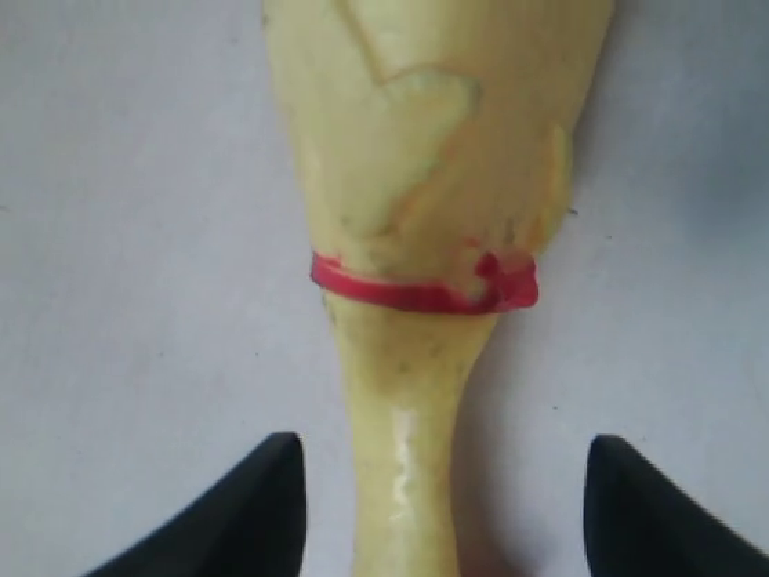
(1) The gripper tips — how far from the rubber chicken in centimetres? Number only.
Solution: 6.4
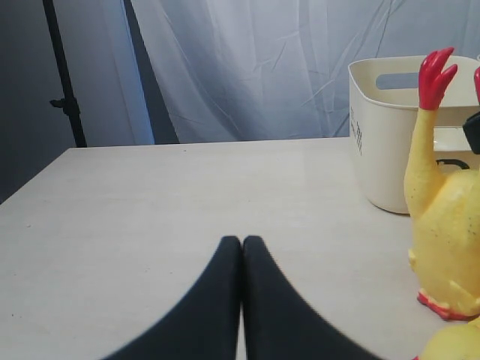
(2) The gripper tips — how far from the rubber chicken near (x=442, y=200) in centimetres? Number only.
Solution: 23.1
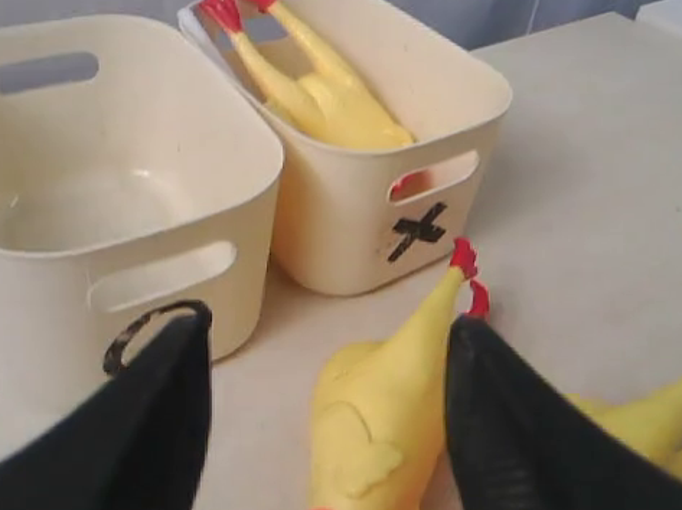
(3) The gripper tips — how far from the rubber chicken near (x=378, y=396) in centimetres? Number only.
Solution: 24.7
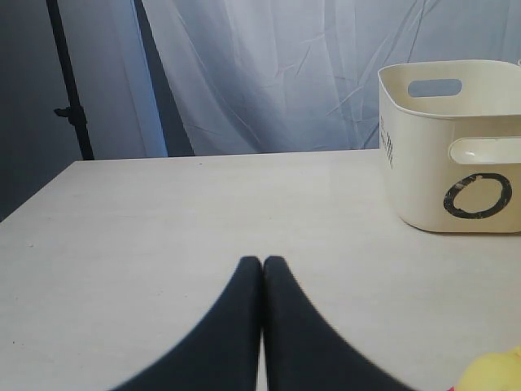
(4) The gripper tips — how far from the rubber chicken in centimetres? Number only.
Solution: 19.9
